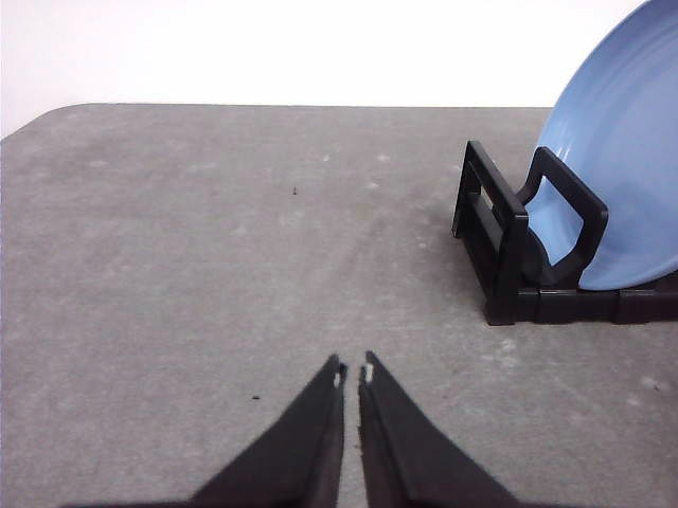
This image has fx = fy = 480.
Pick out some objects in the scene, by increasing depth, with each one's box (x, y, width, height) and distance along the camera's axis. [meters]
black dish rack: [452, 141, 226, 184]; 0.294 m
light blue plate: [527, 0, 151, 290]; 0.367 m

